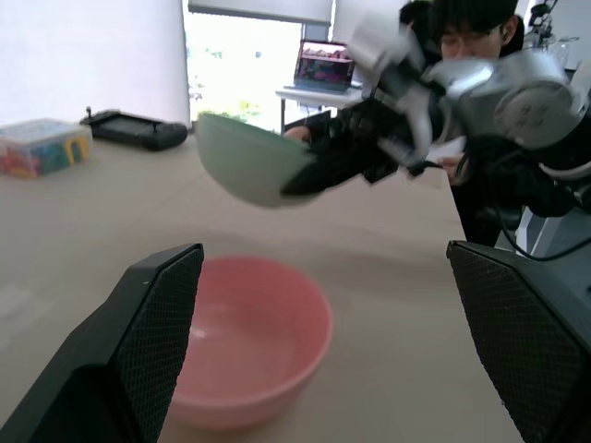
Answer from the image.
The picture puts pixel 506,342 at a depth of 75 mm.
The picture puts pixel 330,186 at a depth of 286 mm.
The picture puts pixel 554,117 at a depth of 286 mm.
The picture puts pixel 307,333 at a depth of 269 mm.
The picture puts pixel 368,130 at a depth of 264 mm.
The picture puts pixel 265,286 at a depth of 292 mm.
The distance from the camera to pixel 480,281 comes out to 86 mm.
